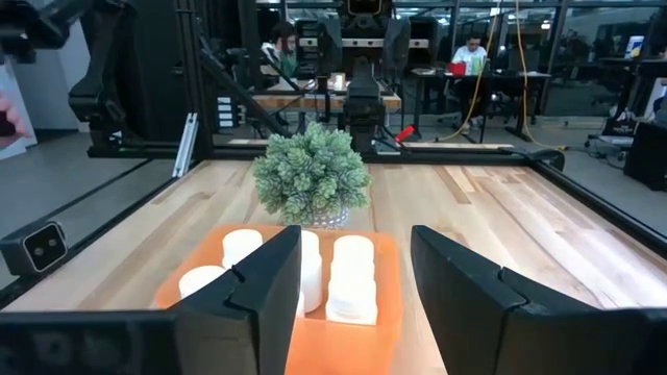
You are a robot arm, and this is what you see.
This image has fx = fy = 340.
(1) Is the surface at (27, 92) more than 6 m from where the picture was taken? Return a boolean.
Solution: False
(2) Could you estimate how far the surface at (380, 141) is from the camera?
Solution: 0.80 m from the camera.
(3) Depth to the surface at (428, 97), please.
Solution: 3.74 m or so.
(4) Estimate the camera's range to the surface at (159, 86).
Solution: It's roughly 3.06 m from the lens.
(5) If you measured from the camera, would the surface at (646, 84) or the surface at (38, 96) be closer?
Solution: That's the surface at (646, 84).
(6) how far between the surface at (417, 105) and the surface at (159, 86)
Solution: Around 2.49 m.
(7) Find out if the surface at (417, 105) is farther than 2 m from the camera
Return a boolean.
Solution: True
